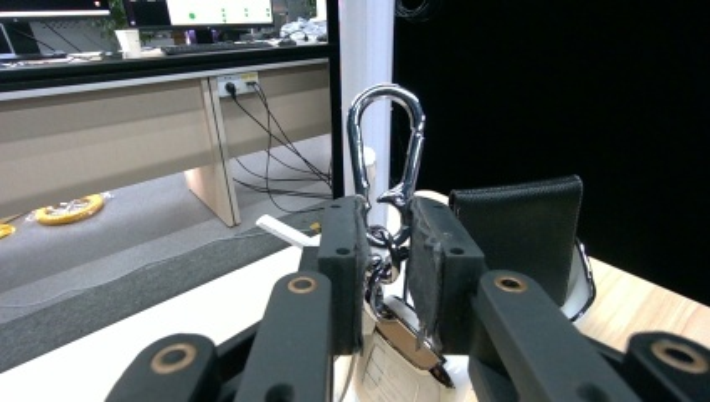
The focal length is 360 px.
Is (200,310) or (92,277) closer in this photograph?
(200,310)

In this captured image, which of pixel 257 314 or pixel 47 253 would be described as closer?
pixel 257 314

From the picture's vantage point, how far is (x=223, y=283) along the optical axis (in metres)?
0.383

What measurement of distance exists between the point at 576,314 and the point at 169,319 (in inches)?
13.42

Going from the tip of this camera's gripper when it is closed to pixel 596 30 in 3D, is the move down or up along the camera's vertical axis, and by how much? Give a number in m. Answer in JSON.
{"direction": "up", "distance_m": 0.340}

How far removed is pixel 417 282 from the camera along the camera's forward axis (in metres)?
0.091

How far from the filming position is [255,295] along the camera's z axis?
0.367m

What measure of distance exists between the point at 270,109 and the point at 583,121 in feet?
3.842

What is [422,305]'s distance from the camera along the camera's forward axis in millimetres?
87

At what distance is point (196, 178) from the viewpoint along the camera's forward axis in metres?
1.849

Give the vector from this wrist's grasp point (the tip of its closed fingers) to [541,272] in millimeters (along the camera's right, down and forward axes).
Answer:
(134, 49, 165)

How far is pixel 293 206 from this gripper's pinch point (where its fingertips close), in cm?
174.2

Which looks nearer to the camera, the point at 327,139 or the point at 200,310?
the point at 200,310

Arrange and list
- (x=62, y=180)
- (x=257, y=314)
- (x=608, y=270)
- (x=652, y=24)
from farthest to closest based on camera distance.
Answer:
1. (x=62, y=180)
2. (x=652, y=24)
3. (x=608, y=270)
4. (x=257, y=314)

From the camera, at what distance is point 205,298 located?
36.3 cm

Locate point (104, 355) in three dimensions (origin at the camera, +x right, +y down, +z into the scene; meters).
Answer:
(-0.211, 0.132, 0.305)

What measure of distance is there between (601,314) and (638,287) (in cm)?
6.9

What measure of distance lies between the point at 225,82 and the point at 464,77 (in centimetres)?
90.4

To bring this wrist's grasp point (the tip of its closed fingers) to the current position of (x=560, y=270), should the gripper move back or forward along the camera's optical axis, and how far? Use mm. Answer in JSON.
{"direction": "forward", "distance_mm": 166}

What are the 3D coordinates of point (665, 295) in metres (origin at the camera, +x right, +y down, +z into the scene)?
(0.309, 0.094, 0.356)

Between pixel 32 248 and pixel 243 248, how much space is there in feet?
2.995

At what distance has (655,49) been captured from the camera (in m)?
0.650

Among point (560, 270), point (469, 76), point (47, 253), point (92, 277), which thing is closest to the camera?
point (560, 270)

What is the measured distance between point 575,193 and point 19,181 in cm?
148.5

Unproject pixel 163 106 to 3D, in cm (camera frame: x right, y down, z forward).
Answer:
(-68.5, -33.8, 130.1)

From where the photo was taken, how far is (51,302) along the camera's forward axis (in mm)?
1256

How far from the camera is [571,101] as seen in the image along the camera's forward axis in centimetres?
78.1
